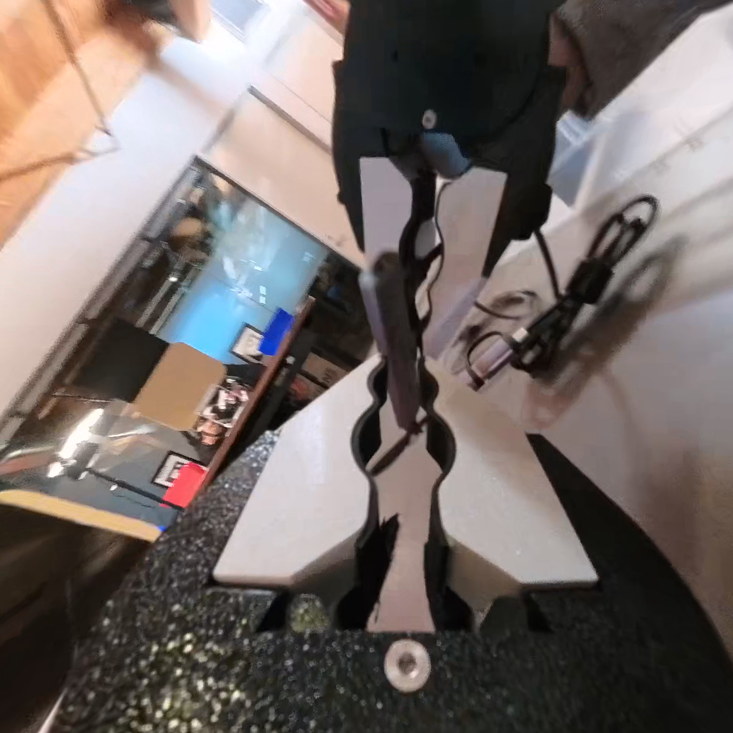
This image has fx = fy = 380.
Say how much deeper the point at (110,155) sits than the slim grey hub seen at (392,327). Roughly is fine. Don't use digits.

Three thousand six hundred eighty-six millimetres

depth from camera for the white table seen at (714,386)
Roughly is fine. Don't use digits.

One hundred fifty-three millimetres

Give me the depth of the point at (174,181). Roughly is fine. Don't use digits.

Three thousand nine hundred sixty millimetres

what depth is the point at (18,128) at
Roughly is fine. Don't use digits.

Three thousand five hundred fifty-six millimetres

What's the camera's distance to the point at (280,193)? Roughly is fine. Don't use digits.

Four thousand two hundred ninety millimetres

camera to the point at (575,7) distance pls
Roughly is fine. Don't use digits.

One hundred fifty-seven millimetres

Say whether the point at (409,82) sits closer to the lens than the point at (607,148) does. Return a boolean.

True

